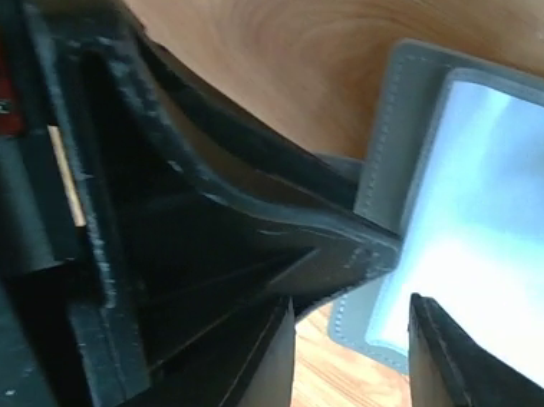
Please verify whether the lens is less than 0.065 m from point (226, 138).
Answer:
no
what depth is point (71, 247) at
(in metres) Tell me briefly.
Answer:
I'd say 0.101 m.
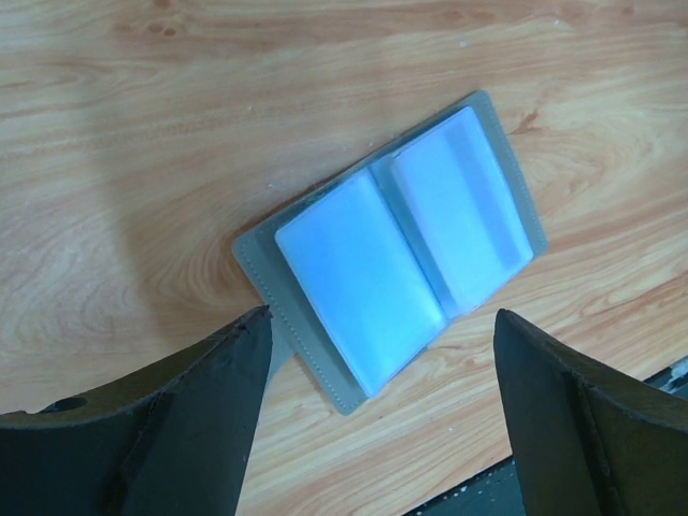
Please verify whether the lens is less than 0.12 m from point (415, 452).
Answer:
no
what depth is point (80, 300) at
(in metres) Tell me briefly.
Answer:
I'd say 0.196 m.
